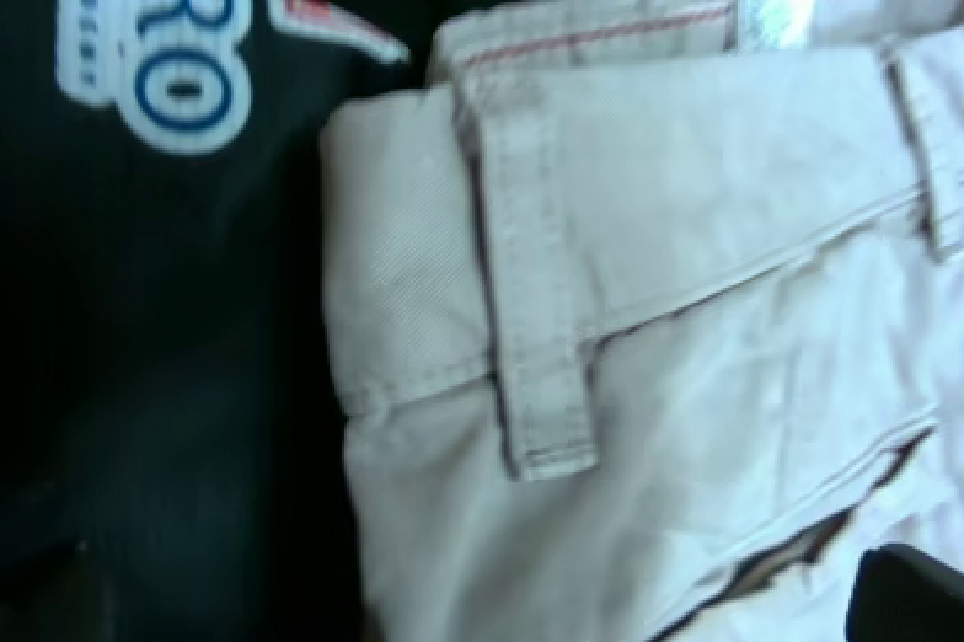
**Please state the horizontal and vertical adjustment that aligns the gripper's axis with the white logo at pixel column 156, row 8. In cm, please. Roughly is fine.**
The in-plane displacement from the gripper axis to the white logo at pixel column 156, row 8 amounts to 5 cm left and 6 cm up.

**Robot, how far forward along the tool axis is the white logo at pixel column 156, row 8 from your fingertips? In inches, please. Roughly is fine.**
Something like 2 in.

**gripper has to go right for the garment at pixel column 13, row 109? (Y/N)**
N

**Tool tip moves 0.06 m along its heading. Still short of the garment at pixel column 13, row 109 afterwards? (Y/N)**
N

